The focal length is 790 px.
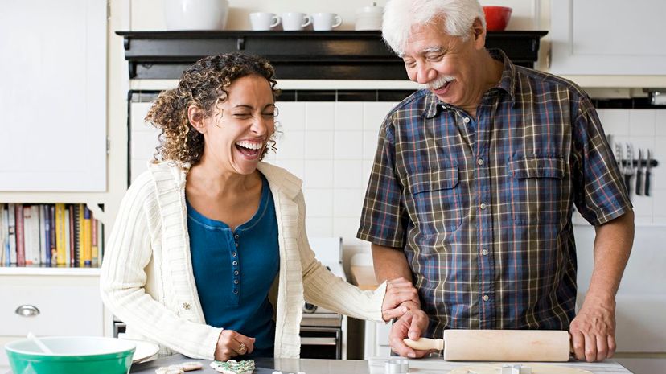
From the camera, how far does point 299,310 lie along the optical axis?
1.65m

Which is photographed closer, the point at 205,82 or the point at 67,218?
the point at 205,82

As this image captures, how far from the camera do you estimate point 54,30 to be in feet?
11.3

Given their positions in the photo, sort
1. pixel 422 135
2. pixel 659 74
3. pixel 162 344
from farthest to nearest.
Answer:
pixel 659 74, pixel 422 135, pixel 162 344

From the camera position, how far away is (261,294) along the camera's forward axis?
1.64 metres

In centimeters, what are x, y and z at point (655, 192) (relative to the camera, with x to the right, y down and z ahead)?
(143, 2, 348)

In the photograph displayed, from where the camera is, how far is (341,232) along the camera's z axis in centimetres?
348

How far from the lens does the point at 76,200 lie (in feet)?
11.4

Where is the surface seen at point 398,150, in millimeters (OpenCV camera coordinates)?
(151, -83, 1812)

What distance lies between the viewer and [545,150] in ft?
5.61

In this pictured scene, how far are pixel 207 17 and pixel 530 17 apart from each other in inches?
55.0

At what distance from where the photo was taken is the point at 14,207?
367 cm

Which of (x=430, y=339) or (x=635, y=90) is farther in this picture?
(x=635, y=90)

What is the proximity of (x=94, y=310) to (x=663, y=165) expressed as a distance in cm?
257

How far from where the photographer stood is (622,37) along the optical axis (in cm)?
333

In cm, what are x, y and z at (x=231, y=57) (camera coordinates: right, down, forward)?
(-21, -27, 165)

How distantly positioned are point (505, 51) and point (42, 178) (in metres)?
2.08

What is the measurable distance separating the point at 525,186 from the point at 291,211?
0.51 meters

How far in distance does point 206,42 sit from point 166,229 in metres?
1.93

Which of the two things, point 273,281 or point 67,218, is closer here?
point 273,281

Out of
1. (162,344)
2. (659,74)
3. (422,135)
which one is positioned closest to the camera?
(162,344)

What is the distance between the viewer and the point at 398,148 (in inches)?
71.3

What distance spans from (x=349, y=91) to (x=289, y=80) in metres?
0.27
